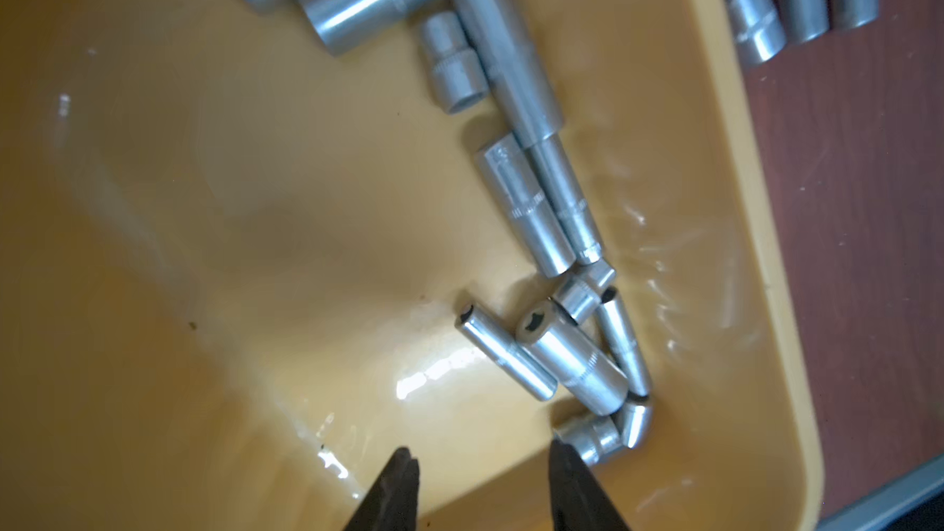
The axial distance from the jaws to the short socket at (592, 436) is 1.6 inches.
The left-right offset of the short socket at (592, 436) with respect to the end effector is 1.7 inches right.
